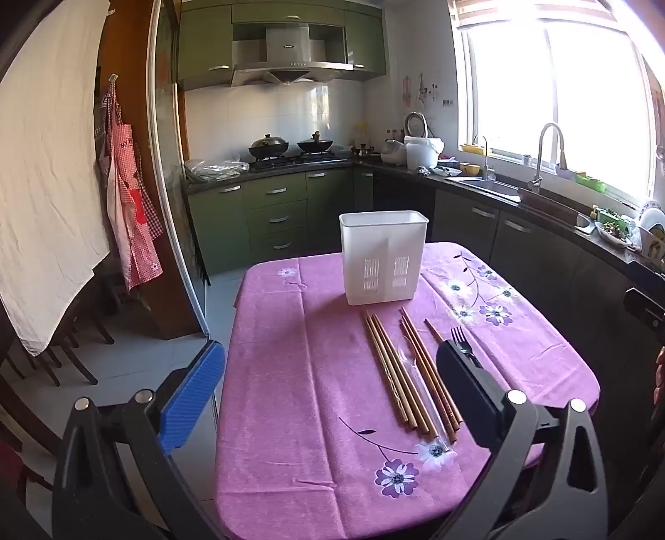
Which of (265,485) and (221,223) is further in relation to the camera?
(221,223)

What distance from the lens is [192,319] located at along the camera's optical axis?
133.2 centimetres

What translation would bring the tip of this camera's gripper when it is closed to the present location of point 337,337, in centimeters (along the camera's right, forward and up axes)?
(1.3, 27.0, -7.0)

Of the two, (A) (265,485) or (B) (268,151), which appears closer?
(A) (265,485)

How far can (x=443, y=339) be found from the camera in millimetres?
374

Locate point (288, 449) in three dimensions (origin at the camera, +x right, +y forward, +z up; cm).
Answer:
(-4.7, 24.0, -20.3)

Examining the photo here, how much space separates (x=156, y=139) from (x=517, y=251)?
1.631 m

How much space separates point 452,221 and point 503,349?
0.958 meters

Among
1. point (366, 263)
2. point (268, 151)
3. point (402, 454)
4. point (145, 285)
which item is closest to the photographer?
point (402, 454)

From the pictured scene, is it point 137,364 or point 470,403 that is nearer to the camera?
point 470,403

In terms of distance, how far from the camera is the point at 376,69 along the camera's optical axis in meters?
1.695

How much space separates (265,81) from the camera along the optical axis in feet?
5.693

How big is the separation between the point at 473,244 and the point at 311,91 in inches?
78.31

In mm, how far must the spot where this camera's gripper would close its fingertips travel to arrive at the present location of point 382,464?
205

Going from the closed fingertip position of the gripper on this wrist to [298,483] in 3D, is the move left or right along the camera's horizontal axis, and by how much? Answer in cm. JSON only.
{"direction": "left", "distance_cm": 3.3}

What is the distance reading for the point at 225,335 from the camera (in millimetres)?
1406

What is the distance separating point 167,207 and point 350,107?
6.697 feet

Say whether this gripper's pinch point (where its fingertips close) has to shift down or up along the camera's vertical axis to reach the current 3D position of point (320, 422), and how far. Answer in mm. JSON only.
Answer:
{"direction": "down", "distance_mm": 147}

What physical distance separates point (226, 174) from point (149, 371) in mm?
1414

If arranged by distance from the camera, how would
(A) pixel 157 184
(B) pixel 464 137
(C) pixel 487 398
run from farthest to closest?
1. (B) pixel 464 137
2. (A) pixel 157 184
3. (C) pixel 487 398

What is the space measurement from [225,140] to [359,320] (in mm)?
2101

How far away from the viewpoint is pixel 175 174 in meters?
1.331

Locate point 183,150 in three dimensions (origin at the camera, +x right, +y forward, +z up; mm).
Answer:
(-1179, 1656, 986)

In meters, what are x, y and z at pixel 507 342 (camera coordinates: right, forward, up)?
(0.304, 0.348, -0.119)

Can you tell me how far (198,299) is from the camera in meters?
1.430

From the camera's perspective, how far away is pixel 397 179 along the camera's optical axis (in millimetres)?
1456

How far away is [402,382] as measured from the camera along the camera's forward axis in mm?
313
